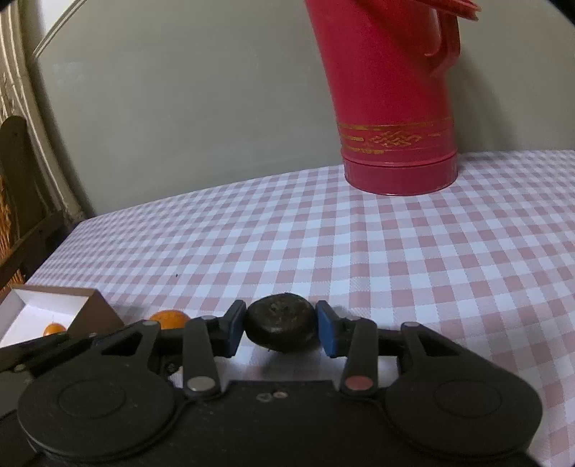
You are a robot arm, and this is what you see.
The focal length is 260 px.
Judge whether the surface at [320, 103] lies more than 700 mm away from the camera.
no
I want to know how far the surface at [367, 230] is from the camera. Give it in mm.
232
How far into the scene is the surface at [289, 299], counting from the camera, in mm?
136
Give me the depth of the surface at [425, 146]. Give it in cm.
23
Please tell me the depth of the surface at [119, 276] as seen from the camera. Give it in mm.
287
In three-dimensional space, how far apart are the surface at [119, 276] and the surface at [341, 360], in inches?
11
